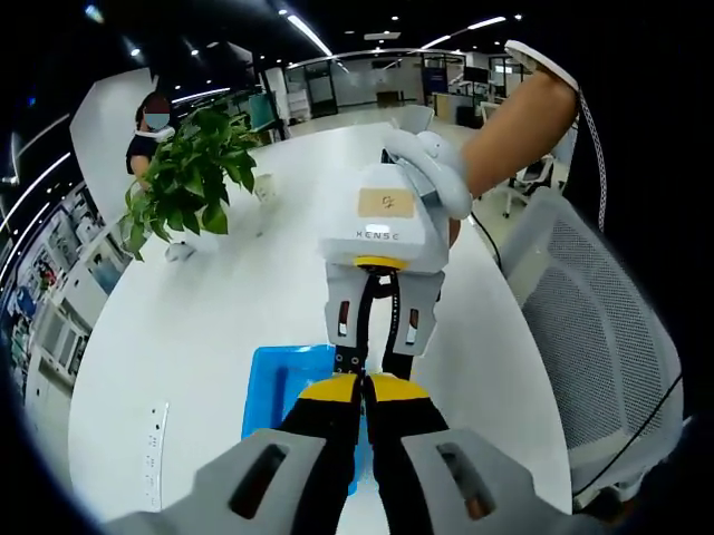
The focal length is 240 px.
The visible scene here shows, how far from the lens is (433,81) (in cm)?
449.3

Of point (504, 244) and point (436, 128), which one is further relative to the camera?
point (436, 128)

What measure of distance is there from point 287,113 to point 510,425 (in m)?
7.236

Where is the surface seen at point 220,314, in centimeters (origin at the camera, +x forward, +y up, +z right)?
(37.0, -8.5, -26.0)

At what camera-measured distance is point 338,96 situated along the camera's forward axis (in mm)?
5288

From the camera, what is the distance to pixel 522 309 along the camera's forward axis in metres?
0.367

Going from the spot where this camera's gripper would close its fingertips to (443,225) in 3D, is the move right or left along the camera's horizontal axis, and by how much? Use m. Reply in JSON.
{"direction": "right", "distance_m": 0.042}

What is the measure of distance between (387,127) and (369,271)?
4.557ft

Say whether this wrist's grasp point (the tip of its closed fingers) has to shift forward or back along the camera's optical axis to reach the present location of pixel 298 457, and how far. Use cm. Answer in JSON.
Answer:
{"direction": "back", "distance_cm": 7.1}

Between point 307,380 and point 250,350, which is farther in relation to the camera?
point 250,350

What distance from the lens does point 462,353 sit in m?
0.271

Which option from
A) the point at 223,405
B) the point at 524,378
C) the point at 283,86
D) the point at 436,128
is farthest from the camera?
the point at 283,86

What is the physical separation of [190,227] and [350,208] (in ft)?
1.460

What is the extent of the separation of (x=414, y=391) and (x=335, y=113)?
714.0 centimetres

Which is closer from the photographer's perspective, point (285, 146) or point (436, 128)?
point (285, 146)

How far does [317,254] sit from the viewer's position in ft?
1.475

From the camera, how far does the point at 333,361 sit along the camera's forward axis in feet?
0.867

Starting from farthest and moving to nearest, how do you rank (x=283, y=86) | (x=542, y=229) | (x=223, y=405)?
(x=283, y=86) → (x=542, y=229) → (x=223, y=405)

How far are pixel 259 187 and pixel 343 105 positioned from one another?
6.550 m

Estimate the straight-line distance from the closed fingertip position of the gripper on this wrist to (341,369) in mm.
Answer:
57

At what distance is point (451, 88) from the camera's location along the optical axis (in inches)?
158.81

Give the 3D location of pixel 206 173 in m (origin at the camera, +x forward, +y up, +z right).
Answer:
(0.359, 0.186, -0.303)

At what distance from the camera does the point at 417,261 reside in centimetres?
11.1

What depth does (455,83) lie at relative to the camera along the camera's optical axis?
12.583ft

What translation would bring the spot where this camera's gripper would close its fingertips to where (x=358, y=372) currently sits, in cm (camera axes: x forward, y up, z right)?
(4.9, -2.0, -0.6)

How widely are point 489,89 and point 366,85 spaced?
3274 millimetres

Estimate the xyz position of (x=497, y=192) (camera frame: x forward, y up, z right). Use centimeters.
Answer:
(193.5, 74.0, 130.9)
